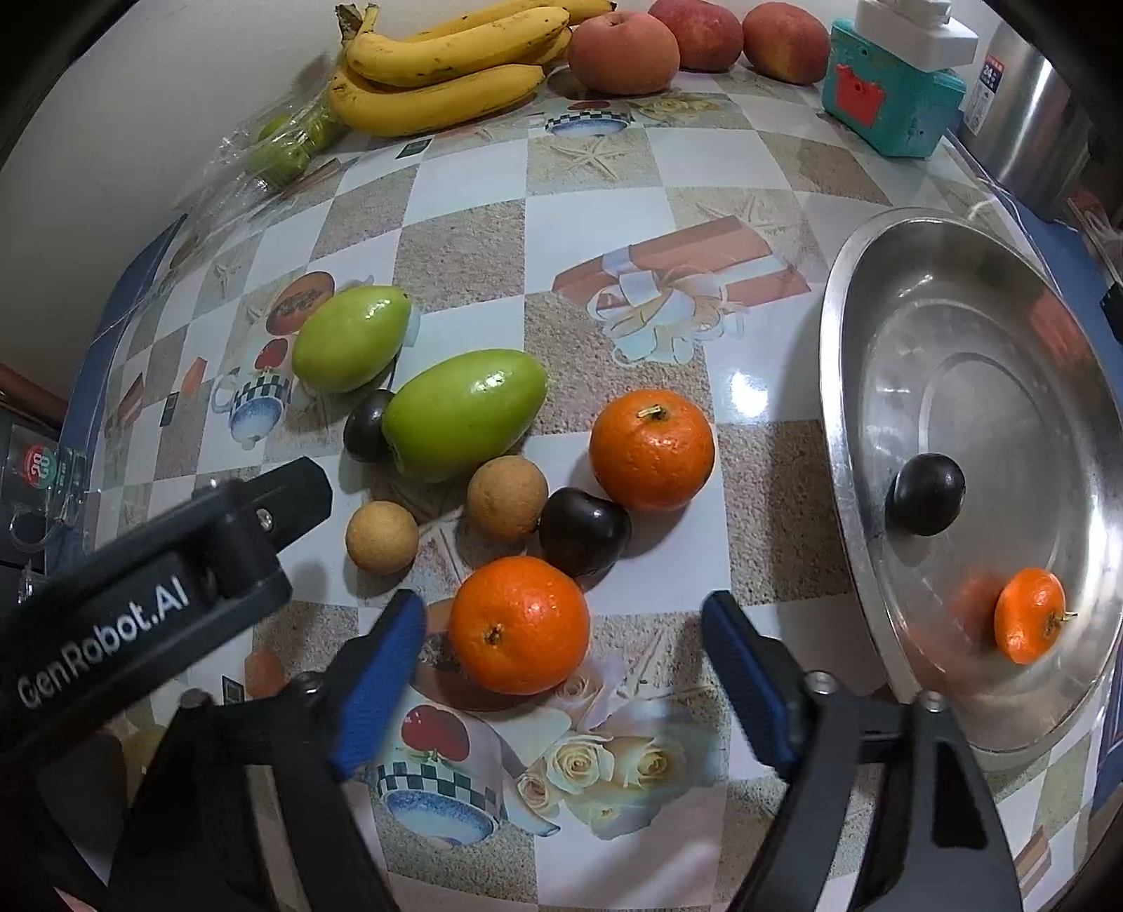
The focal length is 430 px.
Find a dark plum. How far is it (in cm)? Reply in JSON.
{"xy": [583, 532], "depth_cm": 12.2}
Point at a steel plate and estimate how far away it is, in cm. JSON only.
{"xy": [850, 337], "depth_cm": 11.6}
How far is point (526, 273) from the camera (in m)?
0.166
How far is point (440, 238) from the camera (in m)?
0.180
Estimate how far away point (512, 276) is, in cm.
16.7
